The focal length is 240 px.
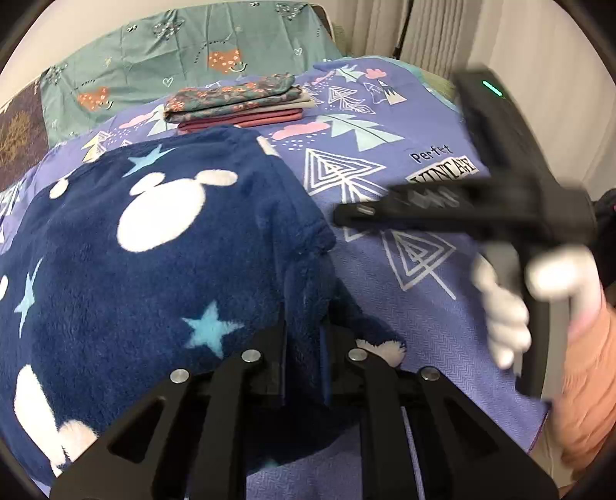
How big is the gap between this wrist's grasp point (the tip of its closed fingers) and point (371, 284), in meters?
0.064

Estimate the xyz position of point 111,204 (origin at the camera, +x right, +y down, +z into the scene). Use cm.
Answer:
(-15.7, -3.7, 14.1)

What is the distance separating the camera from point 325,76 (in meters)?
0.614

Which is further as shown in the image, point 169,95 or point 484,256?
point 169,95

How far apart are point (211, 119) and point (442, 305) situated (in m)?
0.365

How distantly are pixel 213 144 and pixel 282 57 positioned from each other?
3.217ft

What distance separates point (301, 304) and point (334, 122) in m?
0.313

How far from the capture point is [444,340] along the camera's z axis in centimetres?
14.2

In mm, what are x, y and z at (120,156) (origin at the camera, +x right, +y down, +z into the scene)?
(-197, -101, 182)

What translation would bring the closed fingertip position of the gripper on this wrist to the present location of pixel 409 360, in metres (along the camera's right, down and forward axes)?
(0.069, 0.038, 0.003)

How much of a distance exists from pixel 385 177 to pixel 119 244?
253mm

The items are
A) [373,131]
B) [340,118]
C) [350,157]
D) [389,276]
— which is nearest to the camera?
[389,276]

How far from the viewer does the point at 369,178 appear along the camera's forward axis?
0.238 m

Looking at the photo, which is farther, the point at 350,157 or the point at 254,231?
the point at 350,157

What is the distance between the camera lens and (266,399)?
0.211ft

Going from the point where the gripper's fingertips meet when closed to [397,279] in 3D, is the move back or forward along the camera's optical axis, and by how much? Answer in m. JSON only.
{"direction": "forward", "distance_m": 0.044}

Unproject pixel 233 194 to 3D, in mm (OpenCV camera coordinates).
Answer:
(-47, -37, 147)

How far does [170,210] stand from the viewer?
134mm

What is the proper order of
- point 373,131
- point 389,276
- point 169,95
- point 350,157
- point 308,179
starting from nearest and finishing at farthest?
point 389,276, point 308,179, point 350,157, point 373,131, point 169,95

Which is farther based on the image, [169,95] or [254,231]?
[169,95]

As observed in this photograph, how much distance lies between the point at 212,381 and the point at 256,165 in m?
0.146

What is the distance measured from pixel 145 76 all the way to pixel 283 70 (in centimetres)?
60.1

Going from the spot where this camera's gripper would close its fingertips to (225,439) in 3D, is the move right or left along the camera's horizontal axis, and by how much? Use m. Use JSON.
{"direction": "left", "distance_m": 0.019}

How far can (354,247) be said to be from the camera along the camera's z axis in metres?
0.190

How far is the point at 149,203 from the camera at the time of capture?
139 millimetres

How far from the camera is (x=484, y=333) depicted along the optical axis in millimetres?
144

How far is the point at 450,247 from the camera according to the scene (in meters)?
0.197
